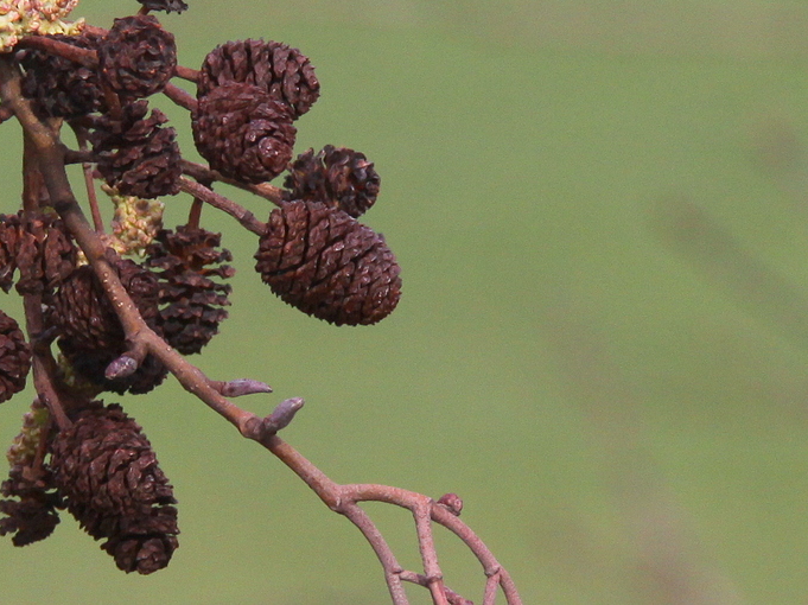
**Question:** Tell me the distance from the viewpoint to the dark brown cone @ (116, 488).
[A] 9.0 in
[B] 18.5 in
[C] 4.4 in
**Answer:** A

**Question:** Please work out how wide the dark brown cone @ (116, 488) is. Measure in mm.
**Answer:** 10 mm

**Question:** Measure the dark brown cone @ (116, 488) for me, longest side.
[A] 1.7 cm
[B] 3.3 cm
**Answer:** A

